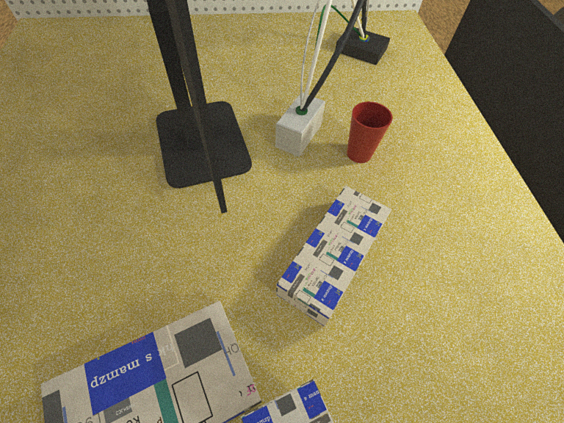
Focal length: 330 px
Which is nearer in depth, the surface at [225, 395] or the cup at [364, 135]?
Answer: The surface at [225, 395].
Work out how much farther the surface at [453, 308] lies from the camera than the surface at [170, 376] does.
Answer: 10.7 cm.
Work out how far the monitor at [225, 124] is from the cup at [364, 135].
Answer: 30.1 cm.
Checking: how far is the surface at [302, 277] from the box at [158, 381]?
Answer: 23.2 cm.
From the camera, how far is the box at [158, 381]?
Answer: 41.4 cm.
